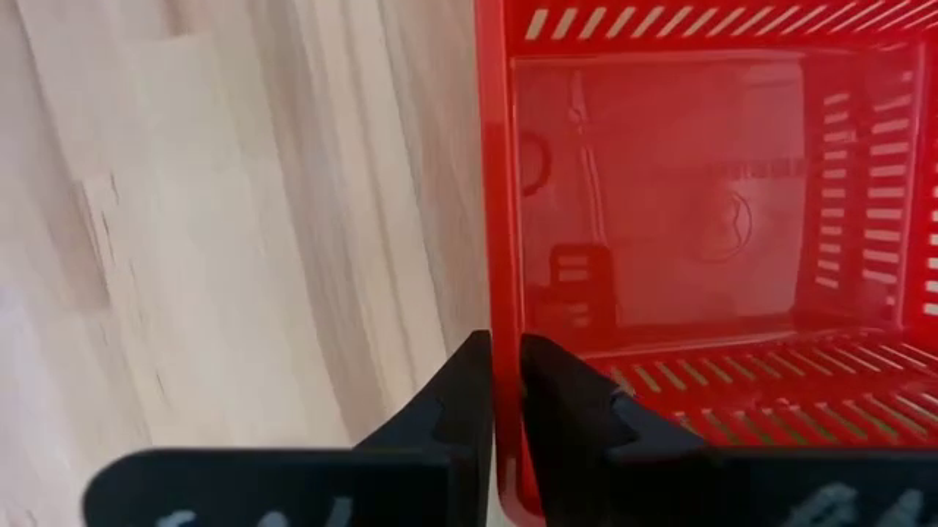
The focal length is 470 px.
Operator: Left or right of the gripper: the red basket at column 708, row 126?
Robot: right
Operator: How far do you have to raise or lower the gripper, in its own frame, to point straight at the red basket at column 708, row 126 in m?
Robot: 0.038 m up
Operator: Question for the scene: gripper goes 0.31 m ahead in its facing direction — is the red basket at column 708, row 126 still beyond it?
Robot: no
